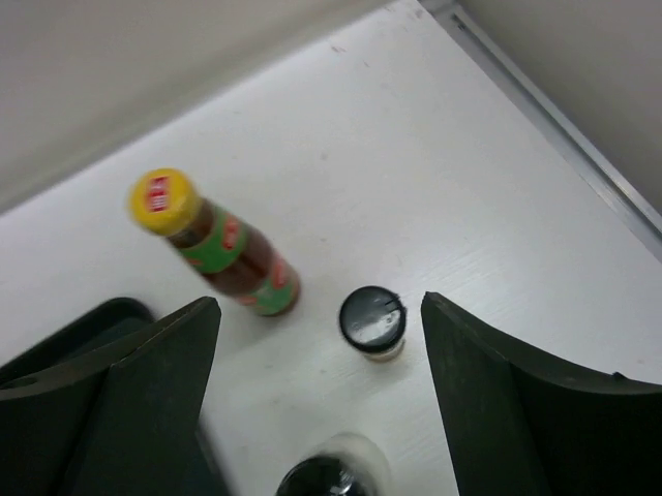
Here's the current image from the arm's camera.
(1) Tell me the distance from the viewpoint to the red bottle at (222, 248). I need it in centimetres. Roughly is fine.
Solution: 24
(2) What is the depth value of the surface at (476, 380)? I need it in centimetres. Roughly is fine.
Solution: 9
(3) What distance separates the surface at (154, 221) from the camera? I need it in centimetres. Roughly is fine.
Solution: 20
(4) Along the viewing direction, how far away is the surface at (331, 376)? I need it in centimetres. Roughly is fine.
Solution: 34
